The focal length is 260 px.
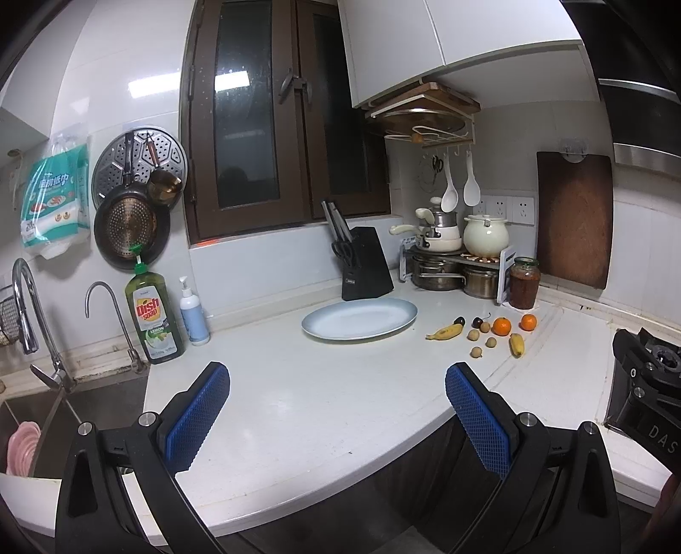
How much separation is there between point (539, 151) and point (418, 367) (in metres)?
0.752

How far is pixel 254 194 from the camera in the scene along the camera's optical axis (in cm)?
72.8

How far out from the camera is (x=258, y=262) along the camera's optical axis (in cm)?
74.4

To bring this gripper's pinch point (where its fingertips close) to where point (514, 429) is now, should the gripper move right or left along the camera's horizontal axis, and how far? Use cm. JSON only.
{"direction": "right", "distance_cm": 5.6}

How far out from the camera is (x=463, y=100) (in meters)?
0.543

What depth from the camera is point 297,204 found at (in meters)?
0.784

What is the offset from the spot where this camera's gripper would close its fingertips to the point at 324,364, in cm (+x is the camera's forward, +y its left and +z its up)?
(39.6, 2.7, -12.0)

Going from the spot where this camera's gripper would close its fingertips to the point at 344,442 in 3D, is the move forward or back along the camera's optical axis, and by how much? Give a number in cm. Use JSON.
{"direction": "forward", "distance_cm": 19.6}

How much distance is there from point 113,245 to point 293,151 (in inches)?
23.21

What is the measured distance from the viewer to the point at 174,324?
567 mm

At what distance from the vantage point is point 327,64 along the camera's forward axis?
0.733 metres

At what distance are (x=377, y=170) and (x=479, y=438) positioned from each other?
1041 millimetres

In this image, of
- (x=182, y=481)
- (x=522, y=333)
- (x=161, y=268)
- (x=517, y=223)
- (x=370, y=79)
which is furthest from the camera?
(x=517, y=223)

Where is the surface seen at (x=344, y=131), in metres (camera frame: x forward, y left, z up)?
(0.854, -0.027, 0.588)

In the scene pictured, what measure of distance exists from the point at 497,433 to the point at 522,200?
2.963ft

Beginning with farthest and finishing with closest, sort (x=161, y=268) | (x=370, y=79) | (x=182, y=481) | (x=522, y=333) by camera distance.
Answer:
(x=370, y=79), (x=161, y=268), (x=522, y=333), (x=182, y=481)

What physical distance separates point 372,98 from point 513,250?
2.191ft

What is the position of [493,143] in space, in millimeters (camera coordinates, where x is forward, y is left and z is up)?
(696, -551, 514)

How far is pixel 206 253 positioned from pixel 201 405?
67.2cm

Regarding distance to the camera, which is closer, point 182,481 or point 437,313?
point 182,481

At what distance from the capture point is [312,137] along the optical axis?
2.593ft

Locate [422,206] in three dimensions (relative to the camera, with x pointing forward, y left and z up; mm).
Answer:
(994, -346, 340)

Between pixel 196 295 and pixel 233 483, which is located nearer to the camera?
pixel 233 483

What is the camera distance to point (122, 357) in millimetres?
519

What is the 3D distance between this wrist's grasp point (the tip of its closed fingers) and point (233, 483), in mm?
287

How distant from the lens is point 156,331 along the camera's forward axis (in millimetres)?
521
